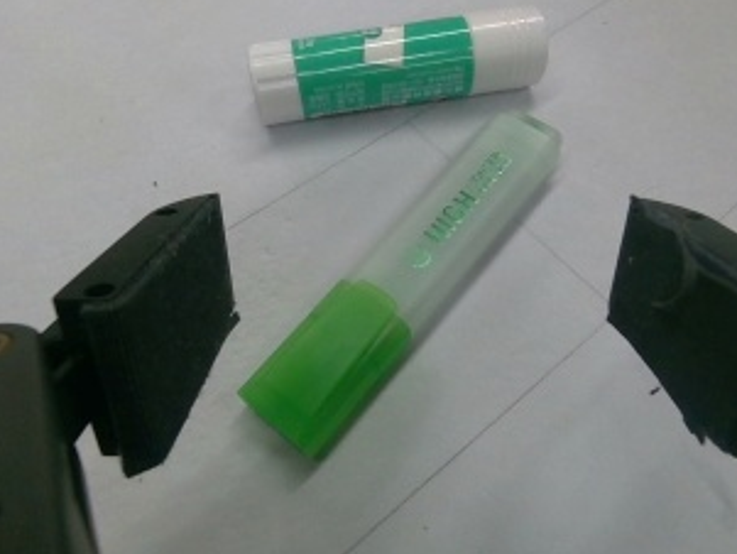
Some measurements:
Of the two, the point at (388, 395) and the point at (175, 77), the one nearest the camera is the point at (388, 395).
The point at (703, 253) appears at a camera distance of 80 mm.
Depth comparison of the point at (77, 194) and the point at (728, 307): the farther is the point at (77, 194).
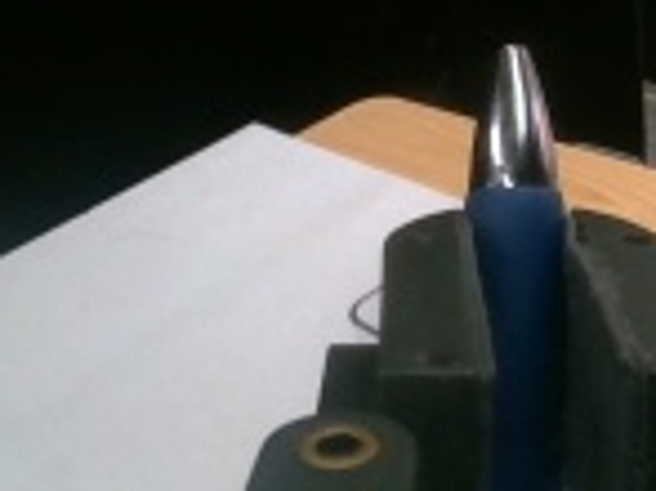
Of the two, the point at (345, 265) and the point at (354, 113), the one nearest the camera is the point at (345, 265).
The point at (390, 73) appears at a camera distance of 1569 mm.
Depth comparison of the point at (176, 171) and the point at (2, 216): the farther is the point at (2, 216).
